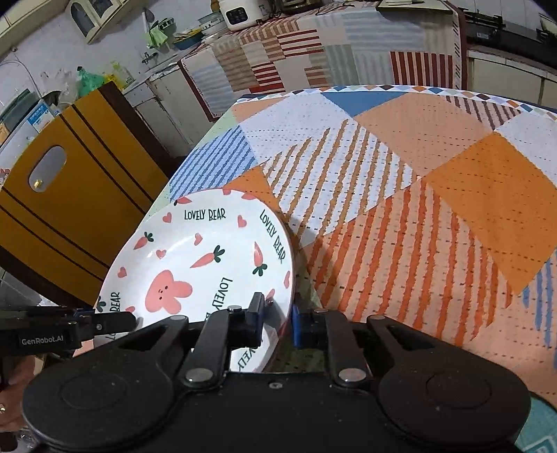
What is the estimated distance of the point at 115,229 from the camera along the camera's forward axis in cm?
44.8

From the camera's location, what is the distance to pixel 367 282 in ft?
0.535

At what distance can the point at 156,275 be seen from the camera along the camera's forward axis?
232mm

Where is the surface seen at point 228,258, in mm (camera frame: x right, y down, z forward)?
(-38, 13, 210)

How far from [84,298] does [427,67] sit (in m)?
1.250

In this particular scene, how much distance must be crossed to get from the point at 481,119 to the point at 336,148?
17.7 centimetres

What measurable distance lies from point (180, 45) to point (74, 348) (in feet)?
5.769

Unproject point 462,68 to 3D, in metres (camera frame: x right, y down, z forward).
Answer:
(0.696, -0.640, 0.602)

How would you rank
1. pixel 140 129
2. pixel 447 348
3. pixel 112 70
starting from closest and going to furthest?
1. pixel 447 348
2. pixel 140 129
3. pixel 112 70

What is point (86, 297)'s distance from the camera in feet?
1.312

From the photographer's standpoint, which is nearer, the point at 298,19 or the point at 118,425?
the point at 118,425

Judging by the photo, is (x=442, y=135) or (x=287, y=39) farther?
(x=287, y=39)

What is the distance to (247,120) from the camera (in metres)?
0.349

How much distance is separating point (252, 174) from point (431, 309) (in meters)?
0.214

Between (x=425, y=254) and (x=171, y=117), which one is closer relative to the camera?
(x=425, y=254)

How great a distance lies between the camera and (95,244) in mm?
421

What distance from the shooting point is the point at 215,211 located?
227 millimetres

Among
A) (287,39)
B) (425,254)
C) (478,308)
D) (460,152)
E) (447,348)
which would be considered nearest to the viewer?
(447,348)

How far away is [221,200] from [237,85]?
3.969 ft

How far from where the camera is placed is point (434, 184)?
0.180 metres

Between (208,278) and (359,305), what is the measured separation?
119mm

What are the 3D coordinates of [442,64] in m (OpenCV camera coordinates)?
(0.623, -0.657, 0.642)

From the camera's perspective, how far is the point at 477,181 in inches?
6.45
